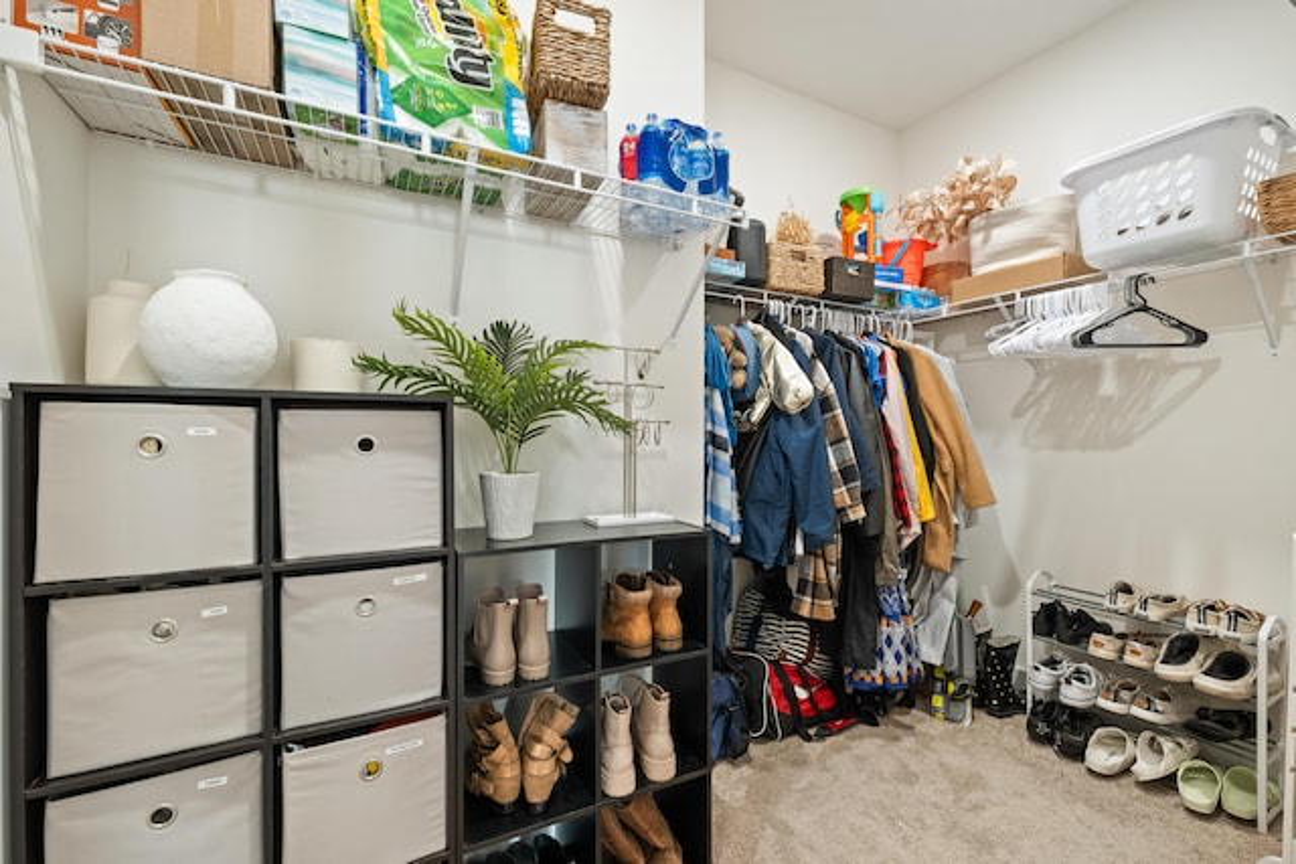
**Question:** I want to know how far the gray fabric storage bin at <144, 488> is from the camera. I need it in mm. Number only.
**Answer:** 925

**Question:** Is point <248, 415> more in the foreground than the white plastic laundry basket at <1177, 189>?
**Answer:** Yes.

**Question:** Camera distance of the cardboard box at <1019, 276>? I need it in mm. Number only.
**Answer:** 1954

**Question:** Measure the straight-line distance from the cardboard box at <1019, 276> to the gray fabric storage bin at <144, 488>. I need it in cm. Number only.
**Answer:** 209.1

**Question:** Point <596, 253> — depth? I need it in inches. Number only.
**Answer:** 58.5

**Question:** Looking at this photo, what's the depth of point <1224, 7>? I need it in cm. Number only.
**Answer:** 173.6

